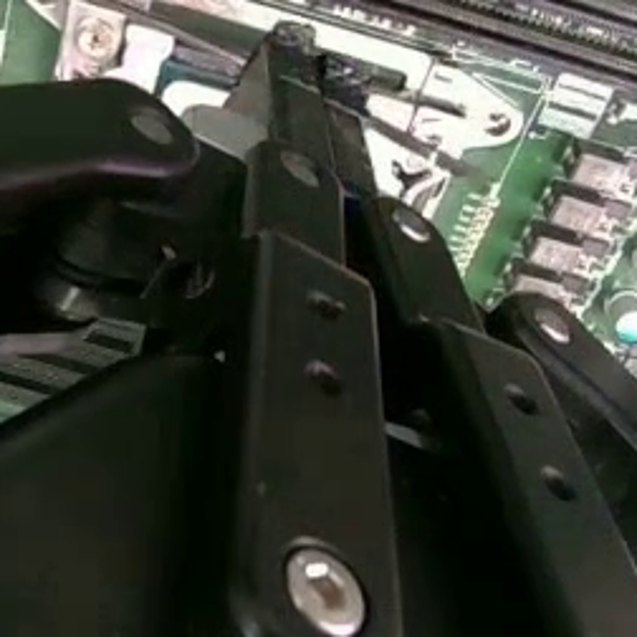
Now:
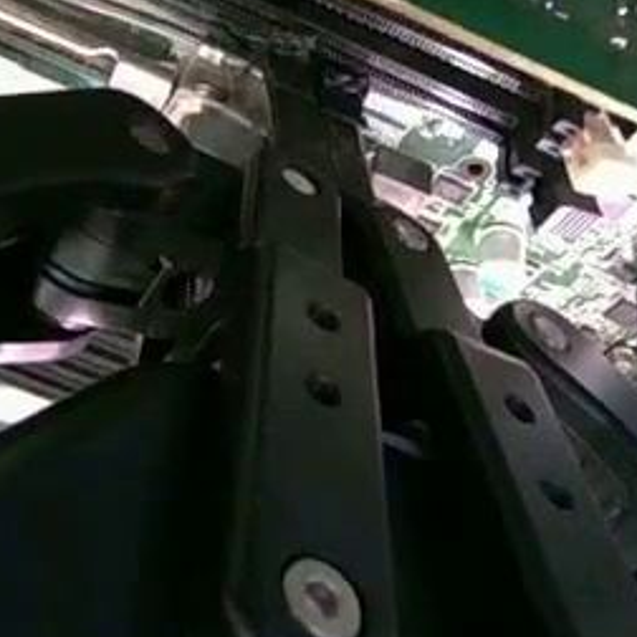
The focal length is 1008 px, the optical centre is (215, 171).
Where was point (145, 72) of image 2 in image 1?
[389, 100]
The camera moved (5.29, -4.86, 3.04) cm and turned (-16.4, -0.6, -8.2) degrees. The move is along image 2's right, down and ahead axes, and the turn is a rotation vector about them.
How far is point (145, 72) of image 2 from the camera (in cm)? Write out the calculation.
Match in image 1: (389, 100)
Lens distortion: small
With the camera's turn undone = (389, 100) rotated by (16.4, 0.6, 8.2) degrees = (441, -175)
Parallax in x = 441 - 145 = 296 px
Pixels from centre = 441 - 215 = 226 px
Depth = (focal length * move right - pixels from centre * move ahead) / parallax = (1008 * 5.29 - 226 * 3.04) / 296 = (5332.32 - 687.04) / 296 = 4645.28 / 296 = 15.7 cm
